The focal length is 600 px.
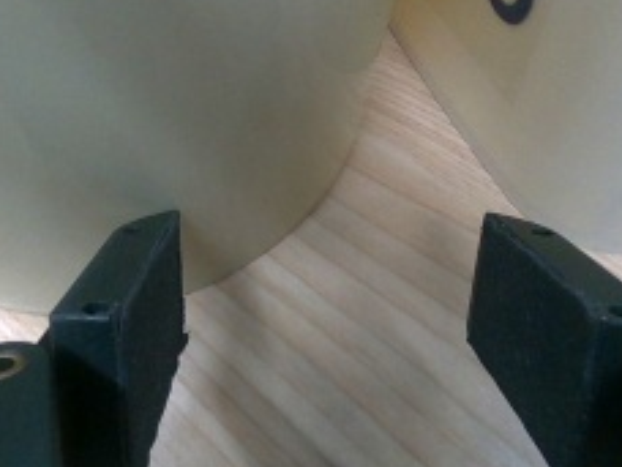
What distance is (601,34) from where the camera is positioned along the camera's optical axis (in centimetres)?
9.7

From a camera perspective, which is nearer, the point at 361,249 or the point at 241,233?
the point at 241,233

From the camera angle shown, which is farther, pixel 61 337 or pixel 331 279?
pixel 331 279

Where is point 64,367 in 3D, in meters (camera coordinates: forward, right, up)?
(0.065, -0.028, -0.015)

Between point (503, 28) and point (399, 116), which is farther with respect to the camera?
point (399, 116)

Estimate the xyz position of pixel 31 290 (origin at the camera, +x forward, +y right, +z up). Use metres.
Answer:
(0.098, -0.048, -0.010)

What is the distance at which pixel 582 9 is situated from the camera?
0.098 m

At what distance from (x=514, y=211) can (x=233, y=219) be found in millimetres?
72

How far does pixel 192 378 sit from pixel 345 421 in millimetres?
32

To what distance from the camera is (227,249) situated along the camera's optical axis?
12.0 cm

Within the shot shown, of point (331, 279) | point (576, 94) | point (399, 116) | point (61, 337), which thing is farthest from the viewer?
point (399, 116)

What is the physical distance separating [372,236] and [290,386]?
1.54 inches

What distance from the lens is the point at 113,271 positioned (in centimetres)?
7.4

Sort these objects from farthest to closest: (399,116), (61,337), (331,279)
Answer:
(399,116) → (331,279) → (61,337)

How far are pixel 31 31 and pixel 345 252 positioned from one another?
3.26 inches

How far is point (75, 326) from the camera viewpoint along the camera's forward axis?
0.211 feet

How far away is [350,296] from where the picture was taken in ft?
0.423

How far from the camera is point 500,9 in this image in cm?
11.6

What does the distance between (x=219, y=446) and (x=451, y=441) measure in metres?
0.044

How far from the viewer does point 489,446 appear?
11.4 cm

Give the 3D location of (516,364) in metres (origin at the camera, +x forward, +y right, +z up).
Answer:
(0.088, 0.030, -0.019)

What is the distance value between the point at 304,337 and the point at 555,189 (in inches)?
2.34

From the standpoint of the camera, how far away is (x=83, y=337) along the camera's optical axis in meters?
0.065
